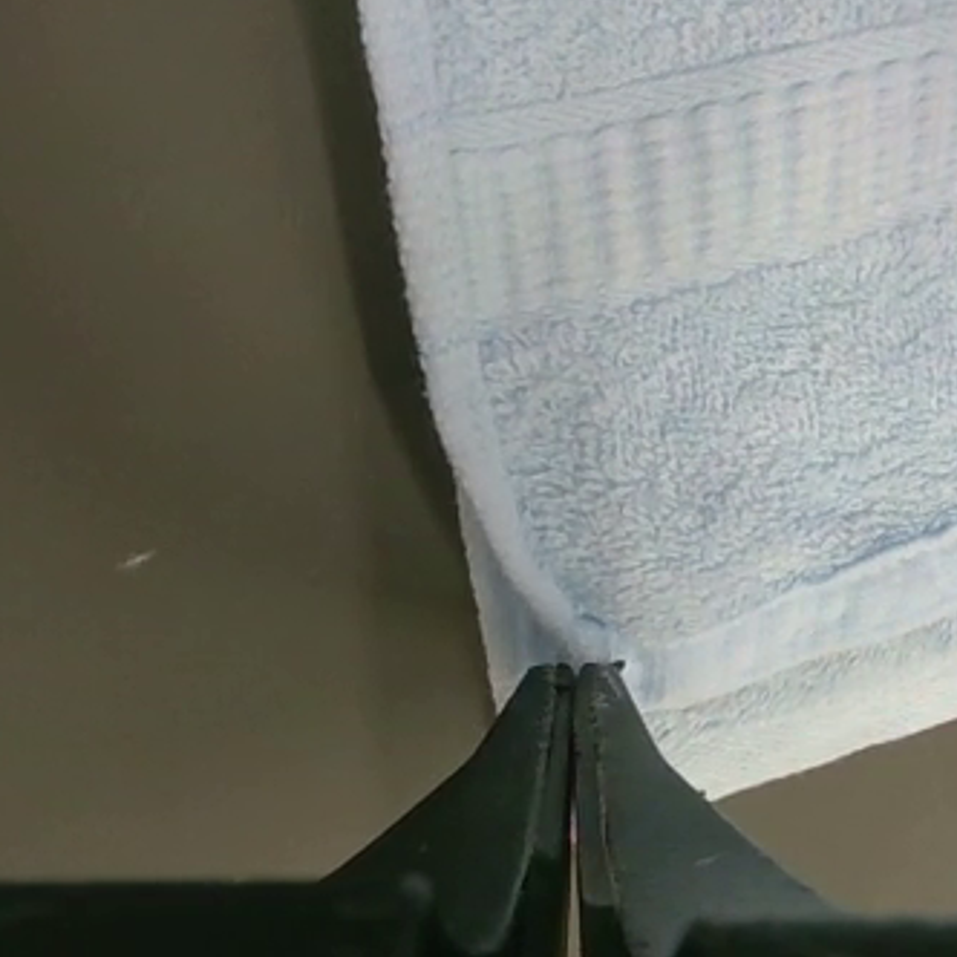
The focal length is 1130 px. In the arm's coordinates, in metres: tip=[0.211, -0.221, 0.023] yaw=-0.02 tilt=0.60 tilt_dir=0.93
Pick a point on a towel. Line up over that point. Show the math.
Towel: at (938, 257)
Going straight down, the gripper lands at: (552, 668)
Offset right in the image ~ 0.052 m
Offset up in the image ~ 0.053 m
Image right, in the arm's axes = (cos(yaw), sin(yaw)) = (cos(-0.02), sin(-0.02)) = (1.000, -0.020)
Image up, in the arm's axes = (-sin(yaw), cos(yaw)) = (0.020, 1.000)
Move = offset right * image right + offset up * image up = 0.052 * (1.000, -0.020) + 0.053 * (0.020, 1.000) = (0.053, 0.052) m
Target = tip + move = (0.211, -0.221) + (0.053, 0.052) = (0.264, -0.169) m
Length of the move = sqrt(0.053**2 + 0.052**2) = 0.074 m
Lined up before the move (within 0.02 m)? 0.074 >= 0.02, so no
